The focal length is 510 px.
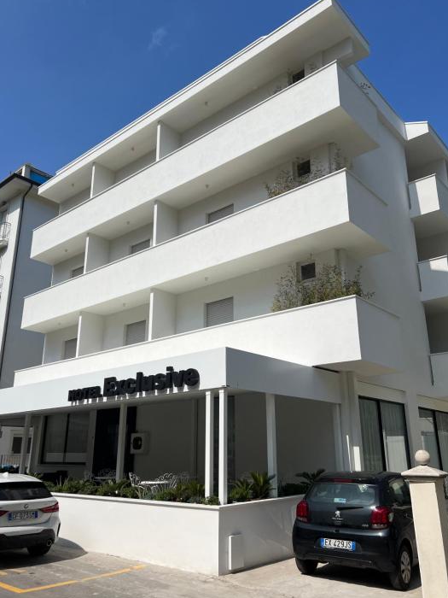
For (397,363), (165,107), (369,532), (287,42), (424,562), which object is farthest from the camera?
(165,107)

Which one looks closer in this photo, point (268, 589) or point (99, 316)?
point (268, 589)

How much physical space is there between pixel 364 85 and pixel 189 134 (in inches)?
266

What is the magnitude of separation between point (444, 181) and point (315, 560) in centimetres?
1823

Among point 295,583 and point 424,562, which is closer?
point 424,562

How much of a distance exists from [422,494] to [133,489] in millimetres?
7253

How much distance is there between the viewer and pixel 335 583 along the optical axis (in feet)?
27.2

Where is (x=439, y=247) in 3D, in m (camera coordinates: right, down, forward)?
(8.95, -2.15, 21.14)

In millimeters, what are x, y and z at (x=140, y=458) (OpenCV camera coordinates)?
(-2943, 5593, 17818)

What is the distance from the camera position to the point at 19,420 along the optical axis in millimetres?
20500

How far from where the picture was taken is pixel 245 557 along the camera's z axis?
30.4 ft

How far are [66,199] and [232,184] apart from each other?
1140 centimetres

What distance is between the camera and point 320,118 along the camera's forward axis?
1412 centimetres

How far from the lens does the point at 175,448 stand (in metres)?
16.9

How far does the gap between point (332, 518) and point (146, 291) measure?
1121 centimetres

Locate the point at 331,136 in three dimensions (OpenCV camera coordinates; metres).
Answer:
(3.16, -4.78, 14.85)

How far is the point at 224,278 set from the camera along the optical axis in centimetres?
1657

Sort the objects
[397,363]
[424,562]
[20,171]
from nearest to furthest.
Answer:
[424,562] → [397,363] → [20,171]

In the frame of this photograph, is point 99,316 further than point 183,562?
Yes

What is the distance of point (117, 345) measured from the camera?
19.7m

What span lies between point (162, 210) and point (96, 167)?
5426 millimetres

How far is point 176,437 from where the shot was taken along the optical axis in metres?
16.9

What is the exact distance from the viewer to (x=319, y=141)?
1512 cm
